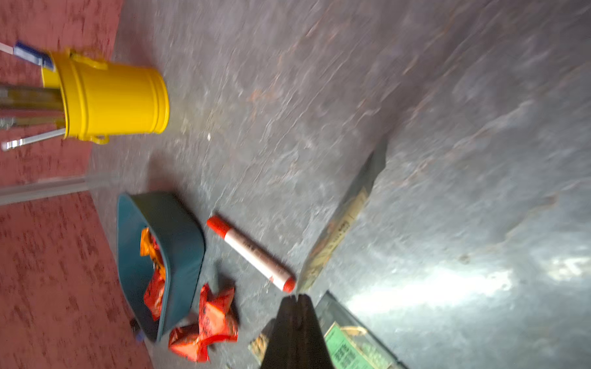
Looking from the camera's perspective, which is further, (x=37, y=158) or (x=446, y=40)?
(x=37, y=158)

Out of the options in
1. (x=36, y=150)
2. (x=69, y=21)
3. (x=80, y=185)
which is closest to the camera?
(x=69, y=21)

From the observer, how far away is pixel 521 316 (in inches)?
5.51

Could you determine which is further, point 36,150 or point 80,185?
point 80,185

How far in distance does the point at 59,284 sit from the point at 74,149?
362mm

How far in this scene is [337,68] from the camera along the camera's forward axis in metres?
0.18

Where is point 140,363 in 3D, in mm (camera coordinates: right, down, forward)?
(-479, 514, 672)

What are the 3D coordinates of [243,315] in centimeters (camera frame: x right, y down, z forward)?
(-7.8, 18.1, 32.4)

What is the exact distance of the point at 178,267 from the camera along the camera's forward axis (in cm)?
30.1

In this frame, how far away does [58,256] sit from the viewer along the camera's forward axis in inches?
25.39

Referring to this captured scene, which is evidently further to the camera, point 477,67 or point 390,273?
point 390,273

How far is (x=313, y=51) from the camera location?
7.36 inches

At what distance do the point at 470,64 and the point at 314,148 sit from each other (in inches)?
4.66

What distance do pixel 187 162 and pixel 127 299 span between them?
0.31 m

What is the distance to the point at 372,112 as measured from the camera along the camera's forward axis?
0.17m

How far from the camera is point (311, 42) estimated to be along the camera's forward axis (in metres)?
0.19

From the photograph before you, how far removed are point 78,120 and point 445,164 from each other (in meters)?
0.38

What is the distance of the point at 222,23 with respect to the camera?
240mm

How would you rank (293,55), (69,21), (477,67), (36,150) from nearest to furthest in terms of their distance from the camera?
(477,67)
(293,55)
(69,21)
(36,150)

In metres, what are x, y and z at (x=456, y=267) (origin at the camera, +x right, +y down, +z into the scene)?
(0.113, 0.054, 0.156)

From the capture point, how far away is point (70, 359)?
1.912 ft

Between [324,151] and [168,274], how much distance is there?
25.3 cm

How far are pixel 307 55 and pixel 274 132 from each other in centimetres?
7.3
